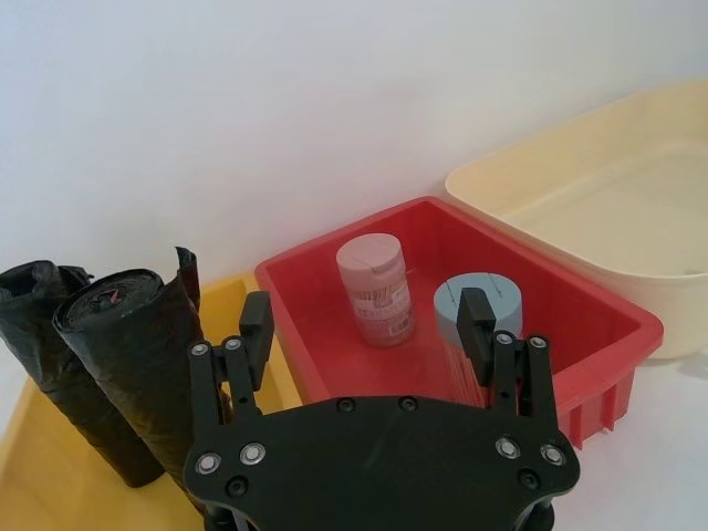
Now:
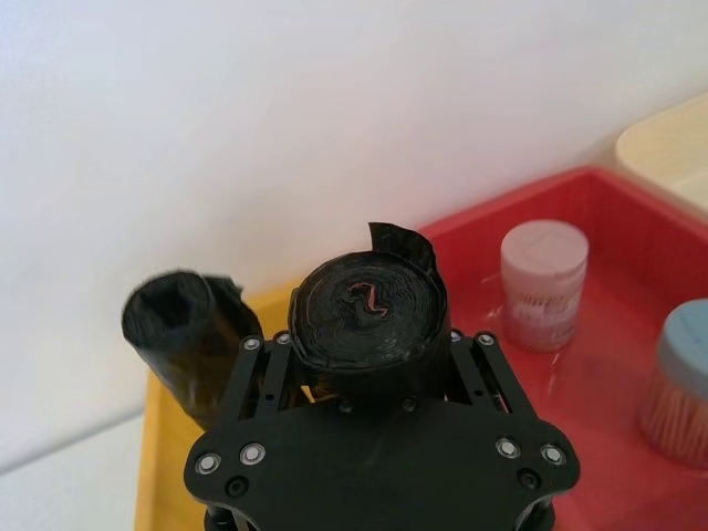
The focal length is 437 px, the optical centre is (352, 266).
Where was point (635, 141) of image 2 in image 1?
[467, 177]
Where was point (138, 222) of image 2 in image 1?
[19, 237]
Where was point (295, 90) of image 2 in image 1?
[157, 132]
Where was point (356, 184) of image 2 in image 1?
[220, 209]
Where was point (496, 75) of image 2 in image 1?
[334, 124]
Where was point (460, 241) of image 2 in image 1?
[320, 260]
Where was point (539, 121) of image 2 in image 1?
[381, 161]
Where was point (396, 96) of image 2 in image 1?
[247, 139]
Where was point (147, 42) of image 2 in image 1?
[26, 92]
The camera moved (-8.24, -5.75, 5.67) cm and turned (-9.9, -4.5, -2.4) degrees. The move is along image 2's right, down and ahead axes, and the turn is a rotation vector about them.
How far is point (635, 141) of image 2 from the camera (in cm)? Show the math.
In image 1: (467, 177)
Lens distortion: small
With the camera's turn undone = (467, 177) rotated by (9.9, 4.5, 2.4) degrees = (517, 97)
Parallax in x = 517 - 635 = -118 px
Pixels from centre = 517 - 352 = 165 px
Depth = (focal length × move right - pixels from centre × move ahead) / parallax = (437 × (-8.24) - 165 × 5.67) / (-118) = (-3600.88 - 935.55) / (-118) = -4536.43 / (-118) = 38.4 cm
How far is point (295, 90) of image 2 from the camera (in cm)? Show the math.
In image 1: (157, 132)
Lens distortion: small
With the camera's turn undone = (157, 132) rotated by (9.9, 4.5, 2.4) degrees = (192, 42)
Parallax in x = 192 - 295 = -103 px
Pixels from centre = 192 - 352 = -160 px
Depth = (focal length × move right - pixels from centre × move ahead) / parallax = (437 × (-8.24) - (-160) × 5.67) / (-103) = (-3600.88 - (-907.2)) / (-103) = -2693.68 / (-103) = 26.2 cm
